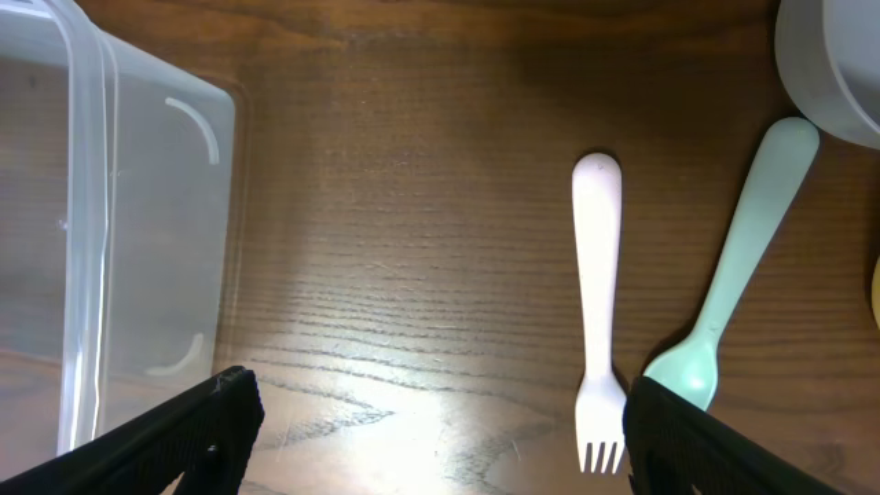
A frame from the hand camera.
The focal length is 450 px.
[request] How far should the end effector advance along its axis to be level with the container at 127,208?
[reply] 4.6 in
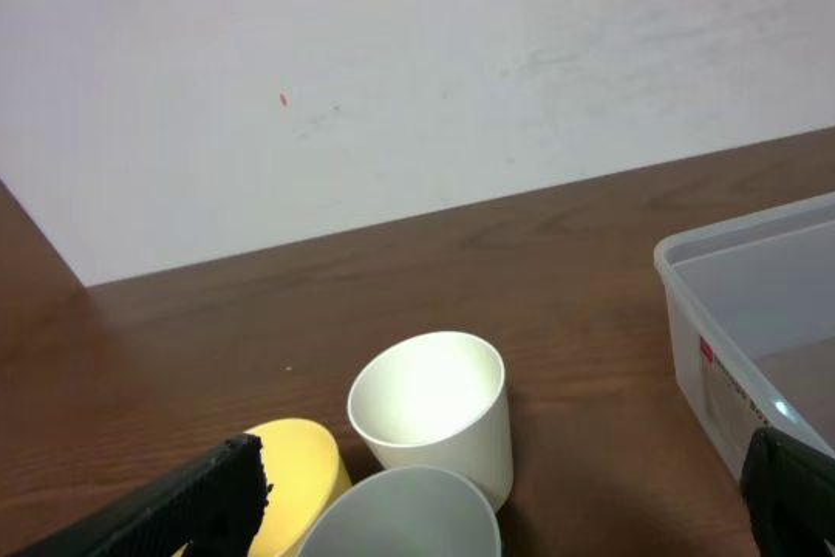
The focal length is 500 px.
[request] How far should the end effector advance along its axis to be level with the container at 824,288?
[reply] 8.1 in
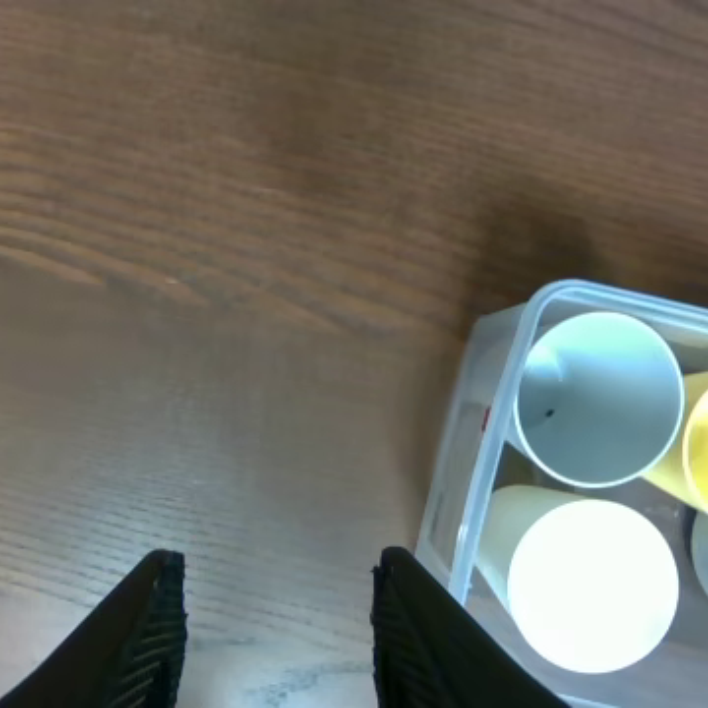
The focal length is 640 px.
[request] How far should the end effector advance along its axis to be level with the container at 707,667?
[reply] 7.3 in
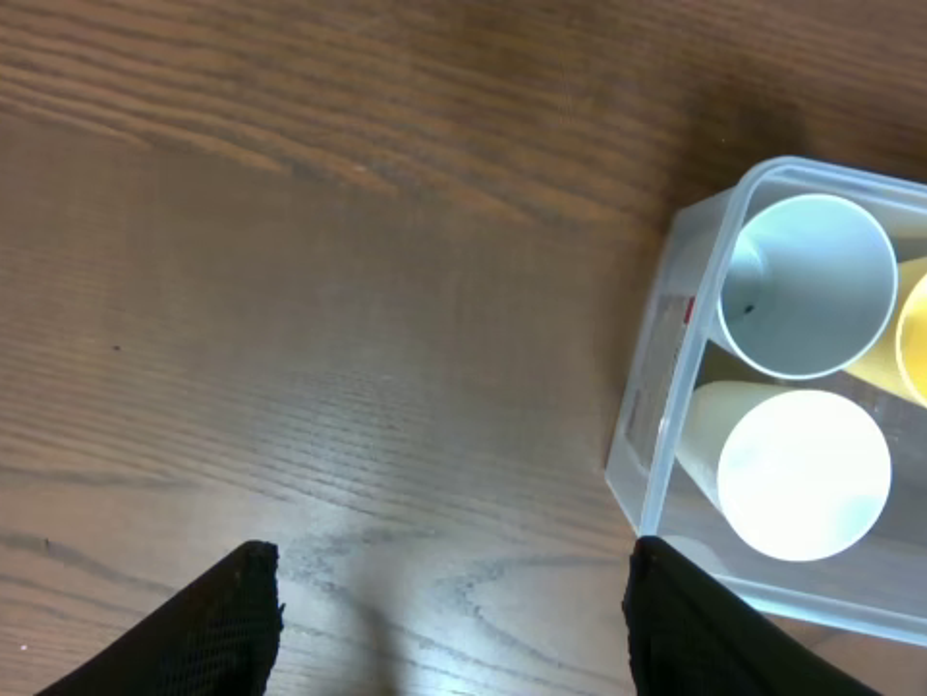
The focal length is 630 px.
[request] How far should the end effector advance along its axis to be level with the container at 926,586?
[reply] 8.1 in
